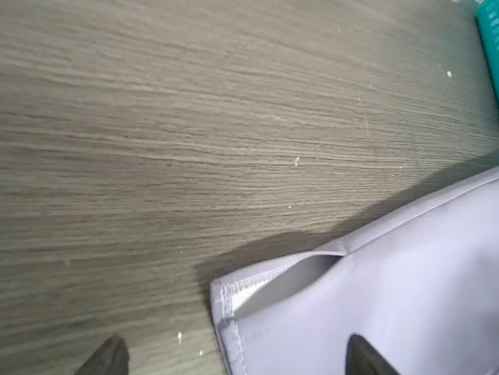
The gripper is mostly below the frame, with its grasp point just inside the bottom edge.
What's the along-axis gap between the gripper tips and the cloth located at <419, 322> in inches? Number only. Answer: 2.7
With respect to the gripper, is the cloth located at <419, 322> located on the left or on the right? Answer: right
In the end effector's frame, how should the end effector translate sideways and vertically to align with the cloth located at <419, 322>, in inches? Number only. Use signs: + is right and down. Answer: [4.7, 2.7]
